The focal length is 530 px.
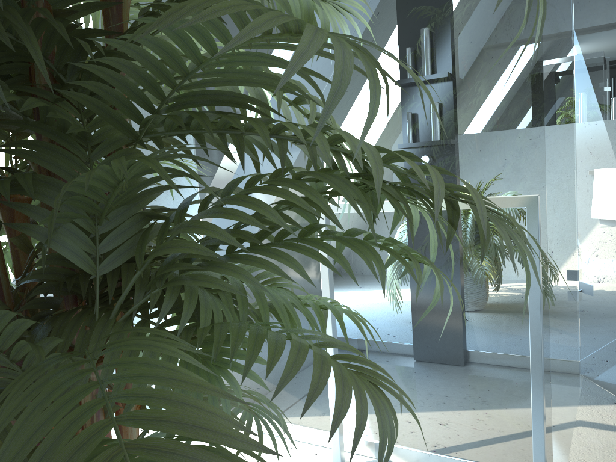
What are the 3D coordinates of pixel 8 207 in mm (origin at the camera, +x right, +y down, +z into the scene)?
(-349, -28, 621)

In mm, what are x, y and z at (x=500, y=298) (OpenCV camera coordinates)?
(546, 190, 1512)

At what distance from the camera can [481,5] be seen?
1448 millimetres

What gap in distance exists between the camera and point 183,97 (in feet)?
1.67

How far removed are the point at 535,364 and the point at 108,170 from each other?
1.25 metres

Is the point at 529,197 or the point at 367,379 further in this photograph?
the point at 529,197

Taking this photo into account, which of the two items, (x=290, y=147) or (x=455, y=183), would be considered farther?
(x=290, y=147)

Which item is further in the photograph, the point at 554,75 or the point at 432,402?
the point at 554,75

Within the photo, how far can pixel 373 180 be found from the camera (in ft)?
1.76

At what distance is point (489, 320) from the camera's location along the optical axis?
5.04 ft

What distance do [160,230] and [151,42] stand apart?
192 millimetres

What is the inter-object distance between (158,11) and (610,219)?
6.55ft

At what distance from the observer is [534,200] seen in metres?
1.32

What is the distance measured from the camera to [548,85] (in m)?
2.29

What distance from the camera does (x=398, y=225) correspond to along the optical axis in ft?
5.39

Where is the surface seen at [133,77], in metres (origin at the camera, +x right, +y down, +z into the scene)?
(-0.15, -0.14, 0.47)

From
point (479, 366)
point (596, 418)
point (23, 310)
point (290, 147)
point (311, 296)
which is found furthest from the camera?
point (596, 418)

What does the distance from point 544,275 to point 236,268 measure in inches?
46.9

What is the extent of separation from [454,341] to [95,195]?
4.36ft

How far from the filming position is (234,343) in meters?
0.46

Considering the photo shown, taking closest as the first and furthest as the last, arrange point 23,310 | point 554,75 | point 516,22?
1. point 23,310
2. point 516,22
3. point 554,75

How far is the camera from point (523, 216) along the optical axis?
146 cm

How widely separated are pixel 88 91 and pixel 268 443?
164cm
